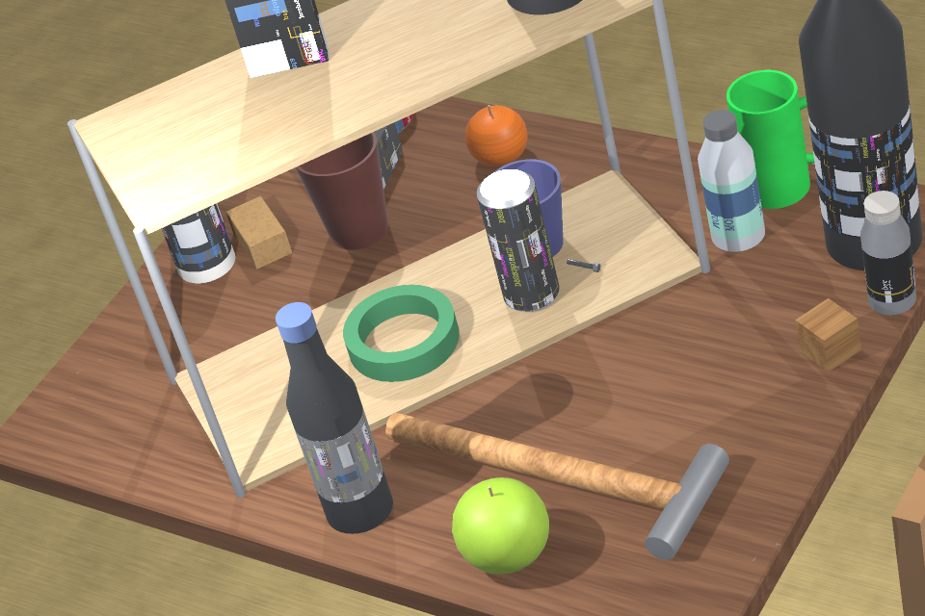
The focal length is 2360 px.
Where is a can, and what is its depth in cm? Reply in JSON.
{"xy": [518, 240], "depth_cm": 211.6}
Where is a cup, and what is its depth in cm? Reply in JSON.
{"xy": [349, 192], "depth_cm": 225.0}
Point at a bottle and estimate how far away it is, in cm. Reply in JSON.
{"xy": [729, 185], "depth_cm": 214.0}
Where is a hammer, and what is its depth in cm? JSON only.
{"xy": [582, 474], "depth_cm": 199.3}
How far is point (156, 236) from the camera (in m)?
3.543
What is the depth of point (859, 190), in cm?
207.5
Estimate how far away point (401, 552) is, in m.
2.000
